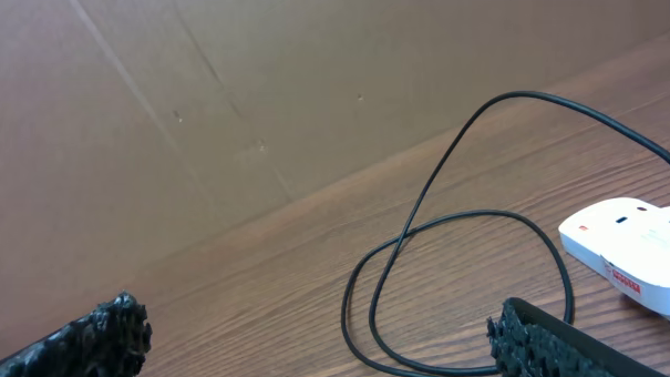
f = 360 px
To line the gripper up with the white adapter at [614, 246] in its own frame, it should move 19 centimeters to the right and 7 centimeters down.
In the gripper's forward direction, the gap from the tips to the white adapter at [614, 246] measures 13 centimeters.
